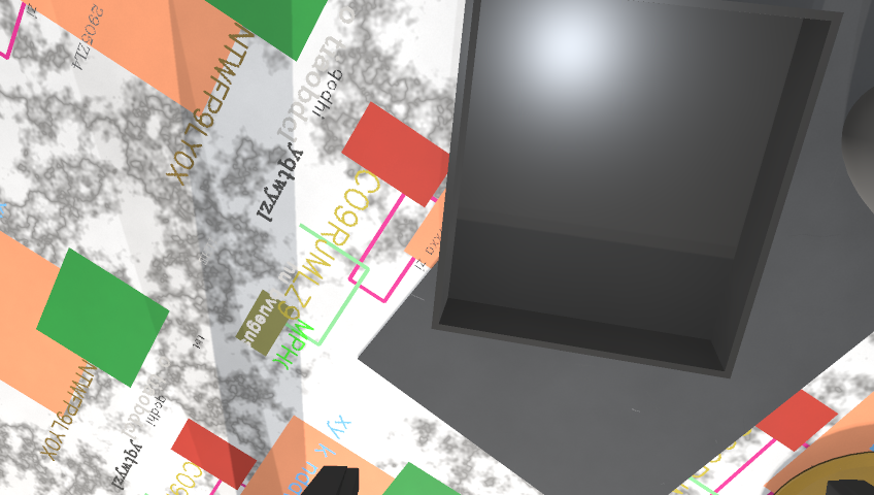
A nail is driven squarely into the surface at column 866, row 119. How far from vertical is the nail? 82 degrees
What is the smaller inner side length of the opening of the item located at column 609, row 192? 6 inches
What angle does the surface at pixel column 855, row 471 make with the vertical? 88 degrees
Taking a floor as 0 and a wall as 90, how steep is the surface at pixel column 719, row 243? 0 degrees
